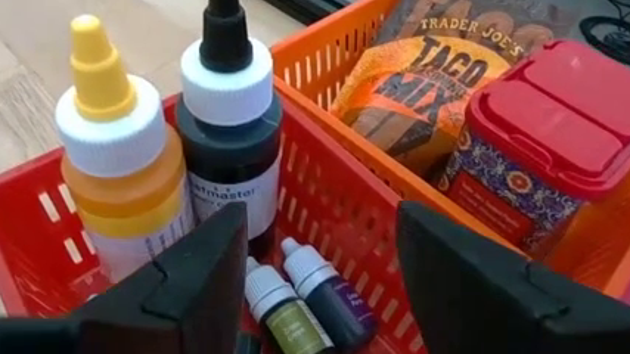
> Exercise: find the lateral displacement from the fingertips to the red basket at (x=22, y=217). [cm] A rough figure will do. Say it as you would aloud.
ten centimetres to the left
> How far would the fingers have to move in a straight line to touch the red-lidded tin at (x=552, y=143) (cm)? A rough figure will do. Say it as you would aloud.
eight centimetres
> Forward gap along the tool axis between gripper tips and the red basket at (x=22, y=217) (cm)? A rough figure will do. Say it as you would aloud.
five centimetres
> Is the dark bottle at (x=229, y=136) on the left or right of the gripper as seen in the photo?
left
> how much sideways and how much vertical for the gripper to target the yellow dropper bottle at (x=117, y=171)
[cm] A rough figure will do. Say it as you would aloud.
five centimetres to the left / zero centimetres up
> State the lateral offset of the taco mix packet at (x=449, y=64) with respect to the gripper tips. [cm] A rough figure will do. Say it as you would aloud.
seven centimetres to the right
> Is the dark bottle at (x=229, y=136) beyond where the jaws end up after a 6 centimetres advance along their pointing direction? Write 1 for yes and 0 for no.
0
> How far away from the viewer does the taco mix packet at (x=449, y=64) sit (cm)? A rough figure will do. Say it as you would aloud.
twenty-three centimetres
